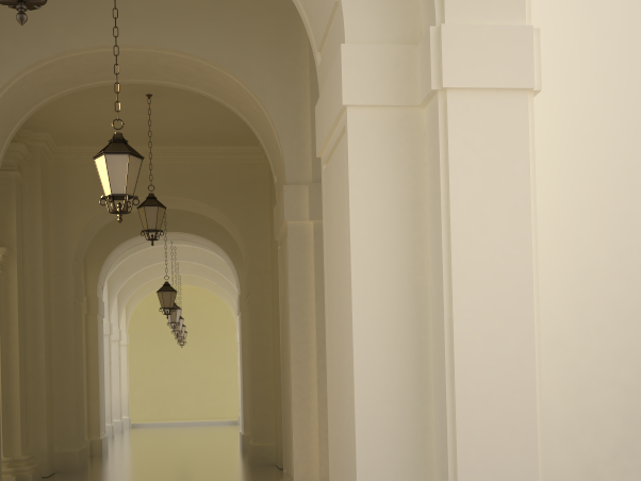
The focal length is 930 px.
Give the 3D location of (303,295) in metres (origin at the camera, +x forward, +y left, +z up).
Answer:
(10.94, 0.19, -0.64)

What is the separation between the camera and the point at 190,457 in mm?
21670

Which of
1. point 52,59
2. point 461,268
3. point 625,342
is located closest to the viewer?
point 461,268

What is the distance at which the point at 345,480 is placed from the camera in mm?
6738

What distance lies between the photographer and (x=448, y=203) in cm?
624

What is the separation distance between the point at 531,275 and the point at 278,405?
1246cm

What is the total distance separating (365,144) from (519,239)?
1254 millimetres

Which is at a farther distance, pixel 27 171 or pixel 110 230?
pixel 110 230

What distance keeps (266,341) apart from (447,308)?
1338 cm

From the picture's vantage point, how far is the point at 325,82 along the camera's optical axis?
294 inches

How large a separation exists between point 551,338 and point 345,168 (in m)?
2.60

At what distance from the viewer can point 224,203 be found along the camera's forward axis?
19.6 meters

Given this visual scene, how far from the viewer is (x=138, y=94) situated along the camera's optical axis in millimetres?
16067

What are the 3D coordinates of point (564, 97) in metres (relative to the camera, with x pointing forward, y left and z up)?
(8.37, -2.11, 1.22)

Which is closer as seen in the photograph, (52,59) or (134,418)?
(52,59)

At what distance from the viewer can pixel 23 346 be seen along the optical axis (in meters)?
17.4

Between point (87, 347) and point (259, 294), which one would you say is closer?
point (259, 294)

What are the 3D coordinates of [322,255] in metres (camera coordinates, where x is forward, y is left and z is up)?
(10.94, -0.02, -0.19)

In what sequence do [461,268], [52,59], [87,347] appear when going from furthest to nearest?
[87,347], [52,59], [461,268]

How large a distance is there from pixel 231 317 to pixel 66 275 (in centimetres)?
2701

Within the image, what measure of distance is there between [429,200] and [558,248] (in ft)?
6.87

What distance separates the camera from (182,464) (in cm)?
1959

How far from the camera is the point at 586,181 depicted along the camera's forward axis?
8281 millimetres
